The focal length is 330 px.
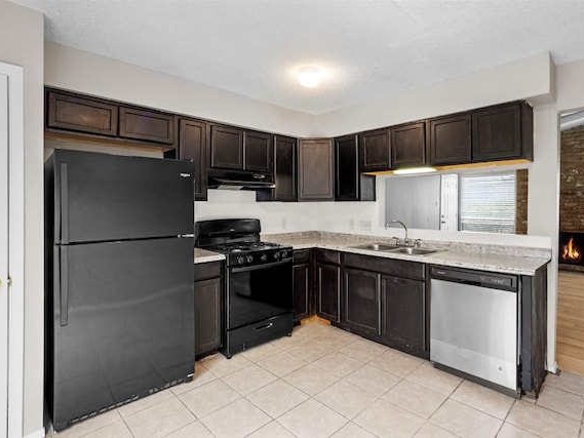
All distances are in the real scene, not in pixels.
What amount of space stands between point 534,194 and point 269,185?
8.68 ft

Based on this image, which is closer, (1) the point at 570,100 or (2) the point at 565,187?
(1) the point at 570,100

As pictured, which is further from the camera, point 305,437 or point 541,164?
point 541,164

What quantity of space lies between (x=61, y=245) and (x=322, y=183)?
9.40 ft

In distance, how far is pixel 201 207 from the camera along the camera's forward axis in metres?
3.73

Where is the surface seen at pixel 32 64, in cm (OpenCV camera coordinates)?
(-162, -97, 213)

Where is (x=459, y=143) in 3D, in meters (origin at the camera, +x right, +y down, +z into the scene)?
(1.57, -0.71, 3.09)

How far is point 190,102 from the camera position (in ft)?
10.9

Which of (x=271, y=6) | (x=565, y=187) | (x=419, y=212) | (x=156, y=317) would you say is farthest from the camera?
(x=565, y=187)

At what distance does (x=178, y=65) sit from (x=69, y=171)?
139 cm

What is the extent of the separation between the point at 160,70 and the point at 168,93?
0.68ft

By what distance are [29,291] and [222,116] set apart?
2307 millimetres

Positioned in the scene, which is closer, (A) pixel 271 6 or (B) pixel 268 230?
(A) pixel 271 6

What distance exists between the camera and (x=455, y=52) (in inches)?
105

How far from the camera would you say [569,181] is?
678 cm

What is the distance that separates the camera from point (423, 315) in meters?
3.03

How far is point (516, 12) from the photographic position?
2.09 m

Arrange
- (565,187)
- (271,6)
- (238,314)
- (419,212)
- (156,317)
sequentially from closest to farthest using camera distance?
1. (271,6)
2. (156,317)
3. (238,314)
4. (419,212)
5. (565,187)

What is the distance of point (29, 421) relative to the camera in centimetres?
212

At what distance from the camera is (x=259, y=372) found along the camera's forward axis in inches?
113

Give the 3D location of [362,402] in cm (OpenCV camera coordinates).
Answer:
(52, 134, 242)

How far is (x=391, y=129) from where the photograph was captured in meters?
3.65

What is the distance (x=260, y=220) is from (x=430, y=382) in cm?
254
